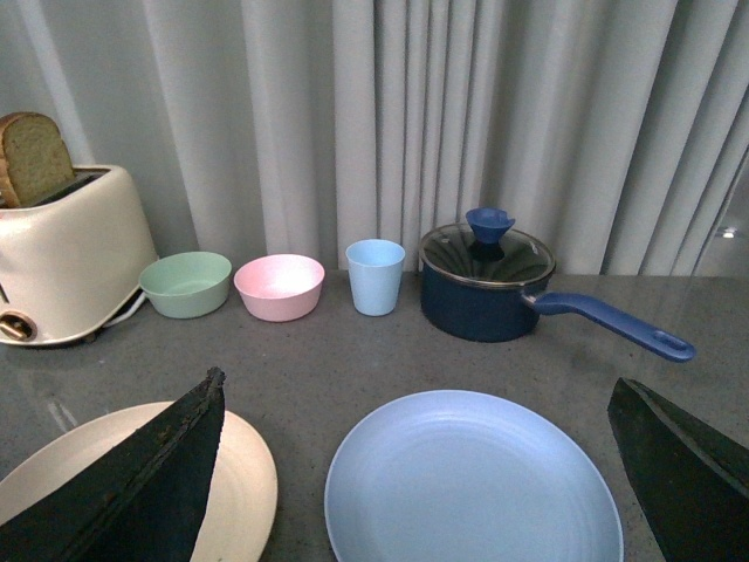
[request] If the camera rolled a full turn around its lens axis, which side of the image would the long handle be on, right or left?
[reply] Right
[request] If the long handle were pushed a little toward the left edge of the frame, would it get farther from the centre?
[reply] No
